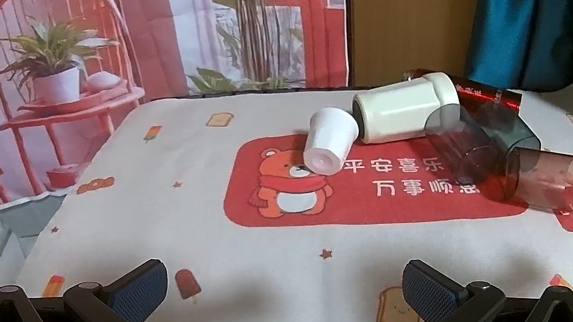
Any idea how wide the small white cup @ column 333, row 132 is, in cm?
About 5.3 centimeters

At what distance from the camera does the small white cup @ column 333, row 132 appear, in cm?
About 42.4 centimeters

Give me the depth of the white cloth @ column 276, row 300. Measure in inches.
About 12.2 inches

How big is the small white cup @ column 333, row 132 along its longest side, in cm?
About 8.3 centimeters

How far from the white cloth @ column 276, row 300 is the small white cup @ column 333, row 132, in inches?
About 8.1 inches

